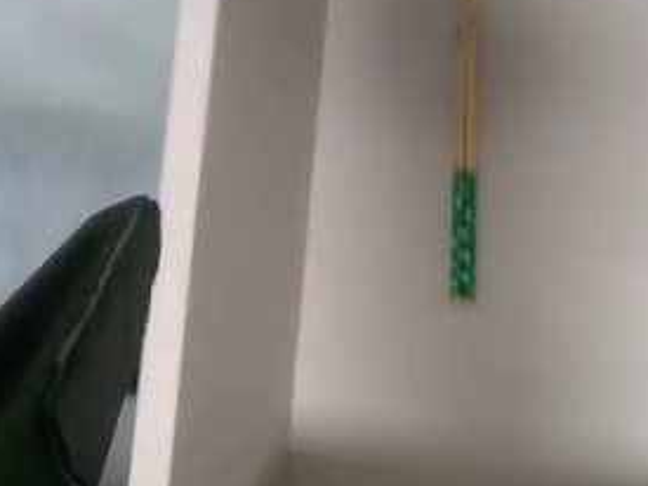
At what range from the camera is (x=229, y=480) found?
373mm

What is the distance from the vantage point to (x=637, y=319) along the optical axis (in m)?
0.39

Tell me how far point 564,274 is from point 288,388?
165 mm

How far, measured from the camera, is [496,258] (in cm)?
41.8

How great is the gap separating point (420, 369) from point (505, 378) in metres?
0.05

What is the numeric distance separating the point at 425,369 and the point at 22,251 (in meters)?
0.67

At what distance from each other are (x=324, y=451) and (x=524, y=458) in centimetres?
11.0

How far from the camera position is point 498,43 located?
43.0 centimetres

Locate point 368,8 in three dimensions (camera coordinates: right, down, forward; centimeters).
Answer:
(2.7, -13.8, 45.1)

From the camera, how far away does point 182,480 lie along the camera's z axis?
33.5cm

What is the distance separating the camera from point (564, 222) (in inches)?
16.08

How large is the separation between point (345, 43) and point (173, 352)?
21.6cm

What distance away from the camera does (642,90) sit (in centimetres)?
40.3

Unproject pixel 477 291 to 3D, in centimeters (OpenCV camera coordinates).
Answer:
(8.5, 2.7, 41.9)

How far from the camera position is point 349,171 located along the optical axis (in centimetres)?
44.9

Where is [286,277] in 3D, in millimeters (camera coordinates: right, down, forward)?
(-20, 19, 430)

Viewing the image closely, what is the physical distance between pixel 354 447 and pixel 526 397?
99 mm

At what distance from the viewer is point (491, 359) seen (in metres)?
0.41
